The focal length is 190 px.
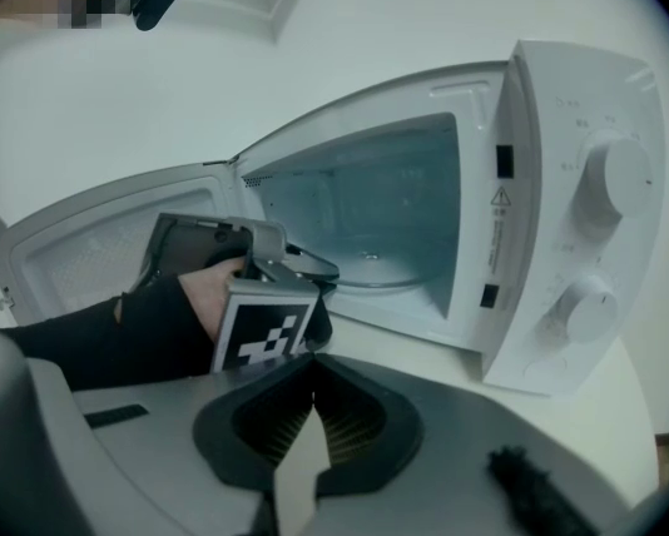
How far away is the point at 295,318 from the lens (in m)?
0.095

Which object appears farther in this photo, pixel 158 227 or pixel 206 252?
pixel 206 252

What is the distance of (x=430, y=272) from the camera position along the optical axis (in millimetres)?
259

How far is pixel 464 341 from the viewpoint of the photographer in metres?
0.162

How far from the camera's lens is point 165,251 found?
11.8cm

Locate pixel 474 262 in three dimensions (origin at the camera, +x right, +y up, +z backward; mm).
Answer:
(111, 4, -134)

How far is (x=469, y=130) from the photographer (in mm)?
96

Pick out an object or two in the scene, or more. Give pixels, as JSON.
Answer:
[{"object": "pale counter", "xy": [540, 421]}, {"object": "dark sleeve", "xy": [78, 343]}]

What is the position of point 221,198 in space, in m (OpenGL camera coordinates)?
(-0.164, 0.102, -0.237)

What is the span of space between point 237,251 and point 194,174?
0.518 feet

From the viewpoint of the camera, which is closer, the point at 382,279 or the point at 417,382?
the point at 417,382

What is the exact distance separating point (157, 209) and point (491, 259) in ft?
1.155

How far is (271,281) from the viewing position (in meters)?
0.101

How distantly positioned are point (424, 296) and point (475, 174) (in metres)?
0.143

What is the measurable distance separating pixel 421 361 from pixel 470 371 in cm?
5.3

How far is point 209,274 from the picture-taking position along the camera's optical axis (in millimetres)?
105

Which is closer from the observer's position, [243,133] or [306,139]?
[306,139]

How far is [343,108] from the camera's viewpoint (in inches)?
5.16
